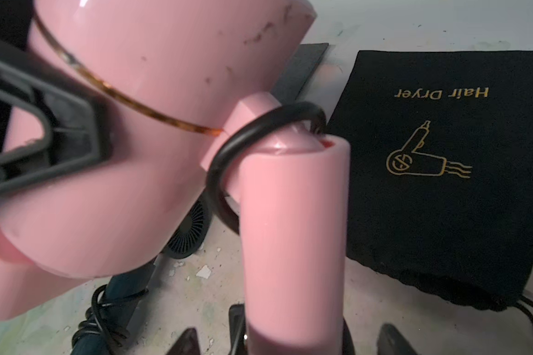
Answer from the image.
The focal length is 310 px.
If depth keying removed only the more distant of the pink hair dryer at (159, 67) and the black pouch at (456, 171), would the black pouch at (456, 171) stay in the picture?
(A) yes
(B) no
(B)

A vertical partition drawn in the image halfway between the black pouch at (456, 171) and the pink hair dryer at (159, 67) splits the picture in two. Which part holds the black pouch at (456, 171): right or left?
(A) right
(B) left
(A)

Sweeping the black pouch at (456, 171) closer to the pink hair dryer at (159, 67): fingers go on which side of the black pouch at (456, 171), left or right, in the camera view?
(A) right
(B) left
(A)

